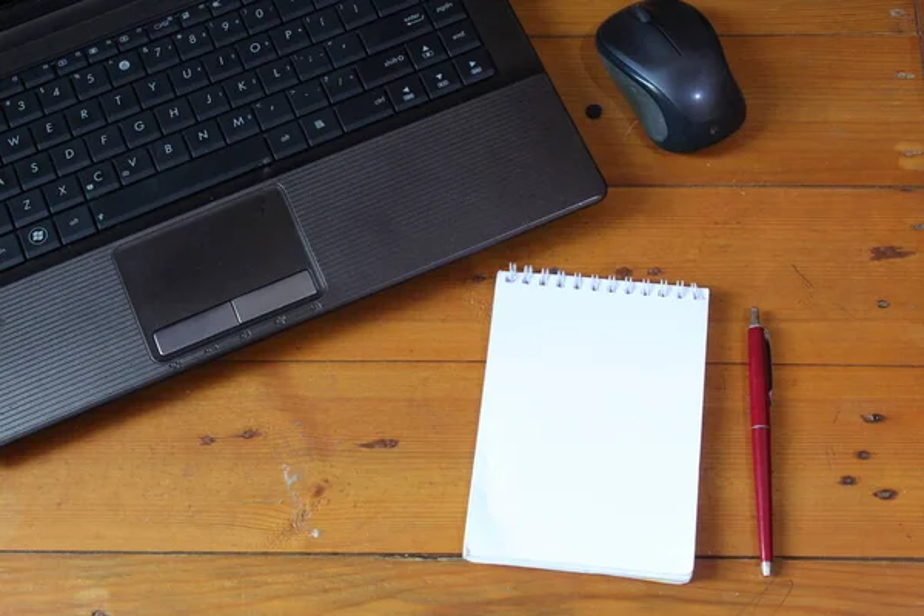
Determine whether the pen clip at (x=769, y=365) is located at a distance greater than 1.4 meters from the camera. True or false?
False.
